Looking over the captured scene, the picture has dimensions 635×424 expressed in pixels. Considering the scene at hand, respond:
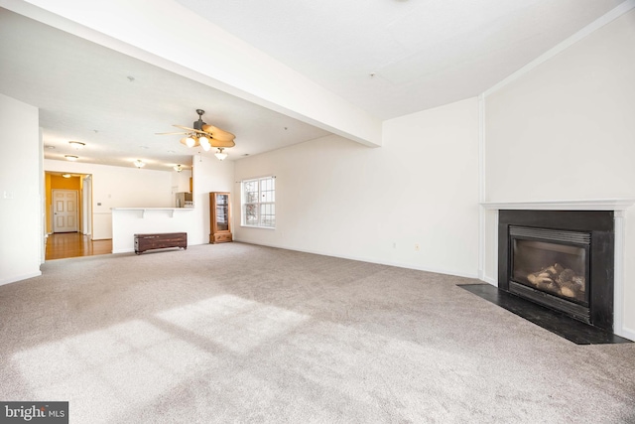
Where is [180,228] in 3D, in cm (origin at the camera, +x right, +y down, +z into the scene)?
(-410, 50, 729)

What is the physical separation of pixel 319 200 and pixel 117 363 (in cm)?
461

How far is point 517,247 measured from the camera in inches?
124

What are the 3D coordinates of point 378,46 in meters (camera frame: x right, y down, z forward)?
(0.63, -1.71, 2.53)

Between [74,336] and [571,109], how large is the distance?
5.08 metres

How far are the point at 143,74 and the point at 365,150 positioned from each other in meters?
3.69

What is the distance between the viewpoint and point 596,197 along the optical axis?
2.29 m

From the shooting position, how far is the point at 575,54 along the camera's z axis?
2441mm

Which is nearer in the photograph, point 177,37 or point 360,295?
point 177,37

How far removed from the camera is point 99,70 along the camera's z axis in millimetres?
2863

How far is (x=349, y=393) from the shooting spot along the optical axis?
4.65 ft

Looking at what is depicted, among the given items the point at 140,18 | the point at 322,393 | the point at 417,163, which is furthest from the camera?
the point at 417,163

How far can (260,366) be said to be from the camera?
5.43 ft

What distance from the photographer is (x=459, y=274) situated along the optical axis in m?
3.83

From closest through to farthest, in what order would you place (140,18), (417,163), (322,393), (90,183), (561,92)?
(322,393) < (140,18) < (561,92) < (417,163) < (90,183)

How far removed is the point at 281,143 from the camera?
6.25 meters

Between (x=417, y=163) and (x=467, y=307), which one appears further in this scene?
(x=417, y=163)

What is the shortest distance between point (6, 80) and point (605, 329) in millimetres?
7145

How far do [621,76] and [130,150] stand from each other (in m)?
8.95

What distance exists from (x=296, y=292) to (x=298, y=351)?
4.29ft

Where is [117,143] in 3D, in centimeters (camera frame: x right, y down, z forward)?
(-490, -168, 599)

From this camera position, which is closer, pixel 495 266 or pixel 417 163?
pixel 495 266

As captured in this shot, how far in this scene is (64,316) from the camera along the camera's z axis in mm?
2410
